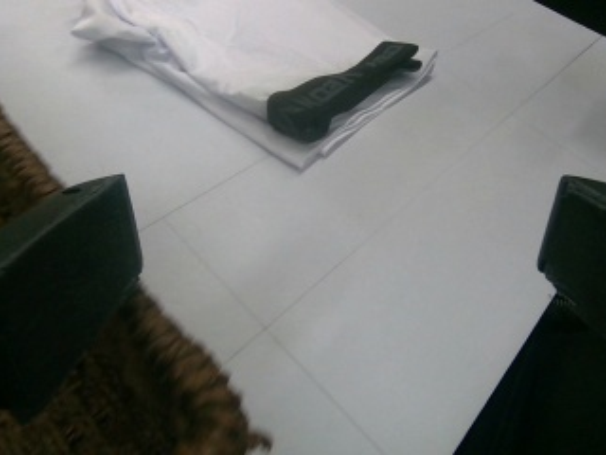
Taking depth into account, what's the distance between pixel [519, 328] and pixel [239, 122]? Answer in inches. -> Around 9.1 inches.
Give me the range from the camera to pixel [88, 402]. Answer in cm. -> It's about 18.0 centimeters away.
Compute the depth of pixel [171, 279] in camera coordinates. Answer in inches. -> Roughly 8.9 inches.
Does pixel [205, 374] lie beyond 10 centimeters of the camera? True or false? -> False
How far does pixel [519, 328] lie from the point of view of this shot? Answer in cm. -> About 24.3 centimeters.
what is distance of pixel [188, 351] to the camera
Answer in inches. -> 3.4 inches or so.
